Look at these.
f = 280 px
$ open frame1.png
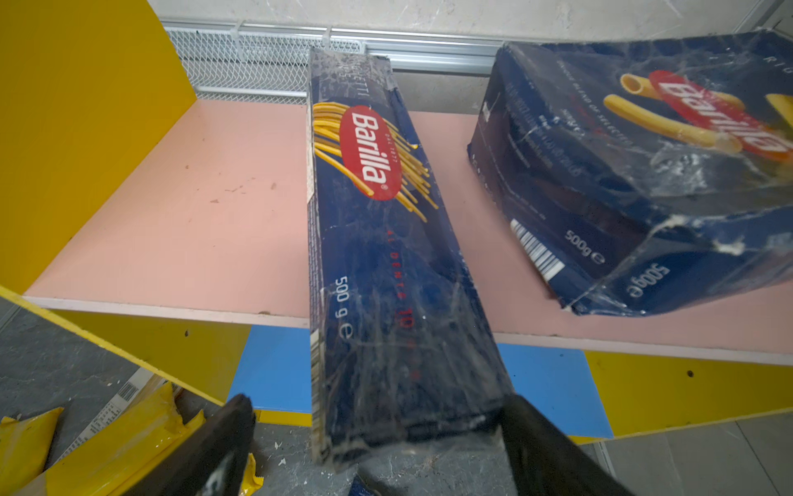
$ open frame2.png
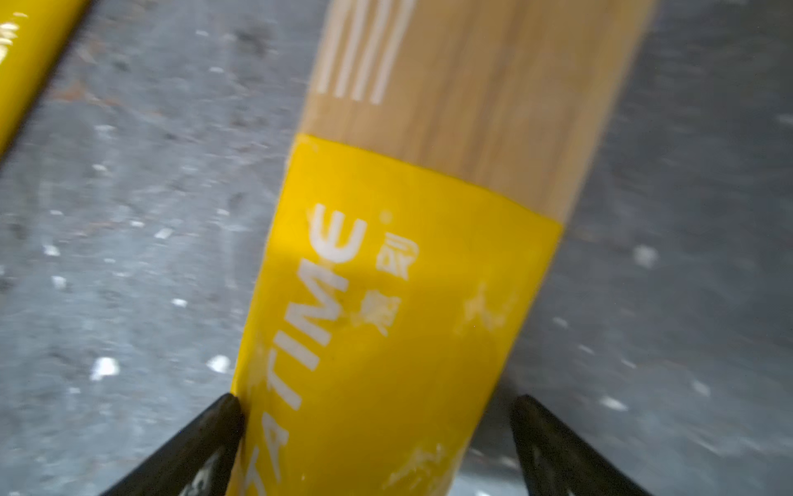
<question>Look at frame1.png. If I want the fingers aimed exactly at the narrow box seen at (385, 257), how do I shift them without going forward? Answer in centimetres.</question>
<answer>0.4 cm to the right, then 3.3 cm up</answer>
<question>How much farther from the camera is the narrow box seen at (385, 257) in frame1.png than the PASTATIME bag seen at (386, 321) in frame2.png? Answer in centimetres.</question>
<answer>4.5 cm</answer>
